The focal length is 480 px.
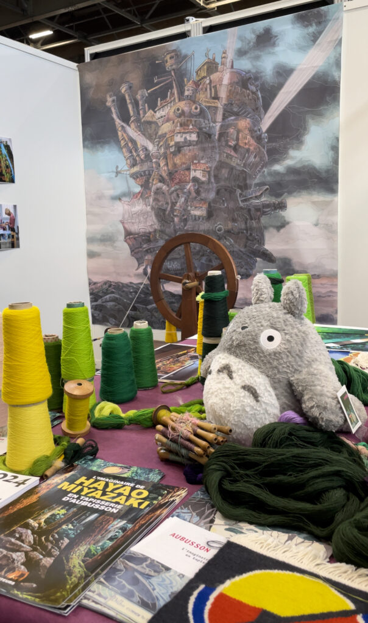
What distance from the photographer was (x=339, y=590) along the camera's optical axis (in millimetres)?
618

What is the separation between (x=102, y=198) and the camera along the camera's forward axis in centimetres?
416

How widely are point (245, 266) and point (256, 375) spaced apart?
260 centimetres

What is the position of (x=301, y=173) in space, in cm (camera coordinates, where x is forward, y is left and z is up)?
(321, -79, 93)

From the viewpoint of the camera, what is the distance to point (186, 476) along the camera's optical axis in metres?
0.93

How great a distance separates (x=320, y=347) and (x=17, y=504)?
2.28 feet

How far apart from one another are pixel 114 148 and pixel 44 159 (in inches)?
23.2

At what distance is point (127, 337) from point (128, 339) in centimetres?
2

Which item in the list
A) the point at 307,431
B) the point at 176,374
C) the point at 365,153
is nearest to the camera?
the point at 307,431

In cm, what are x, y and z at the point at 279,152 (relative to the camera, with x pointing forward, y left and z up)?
(328, -65, 109)

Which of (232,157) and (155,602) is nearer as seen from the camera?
(155,602)

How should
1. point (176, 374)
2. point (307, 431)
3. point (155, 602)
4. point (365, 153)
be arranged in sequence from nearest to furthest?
point (155, 602), point (307, 431), point (176, 374), point (365, 153)

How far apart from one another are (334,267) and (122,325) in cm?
188

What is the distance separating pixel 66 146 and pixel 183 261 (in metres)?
1.47

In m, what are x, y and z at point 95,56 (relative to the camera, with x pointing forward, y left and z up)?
(4.12, 0.76, 2.20)

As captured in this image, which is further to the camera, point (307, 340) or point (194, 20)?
point (194, 20)

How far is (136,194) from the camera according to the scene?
395cm

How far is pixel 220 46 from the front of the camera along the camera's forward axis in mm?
3428

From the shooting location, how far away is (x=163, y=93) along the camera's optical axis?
3.72 m

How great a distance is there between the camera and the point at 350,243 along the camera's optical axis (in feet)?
10.3

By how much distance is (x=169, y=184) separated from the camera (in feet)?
12.3

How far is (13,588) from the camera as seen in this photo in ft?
2.13

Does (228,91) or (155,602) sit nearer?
(155,602)
